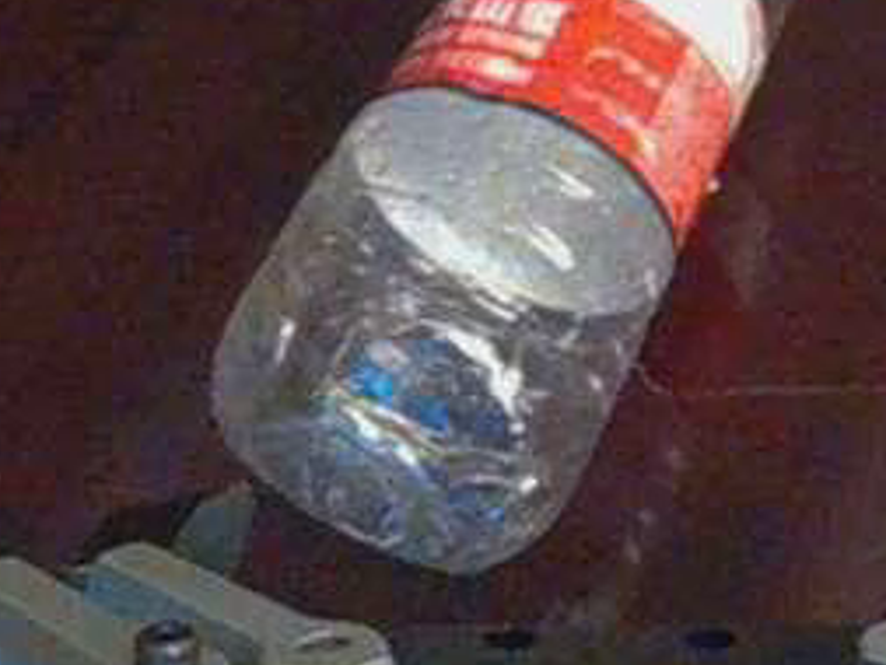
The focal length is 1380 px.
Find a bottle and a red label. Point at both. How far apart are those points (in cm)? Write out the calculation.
Bottle: pixel (439, 327), depth ≈ 22.6 cm
Red label: pixel (579, 50), depth ≈ 24.2 cm
Gap across the image ≈ 5.3 cm
Depth gap = 24.2 - 22.6 = 1.6 cm
Total distance = √(gap across the image² + depth gap²) = √(5.3² + 1.6²) = 5.5 cm
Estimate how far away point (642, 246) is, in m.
0.236
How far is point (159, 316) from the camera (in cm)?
29.6
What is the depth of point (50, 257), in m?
0.311
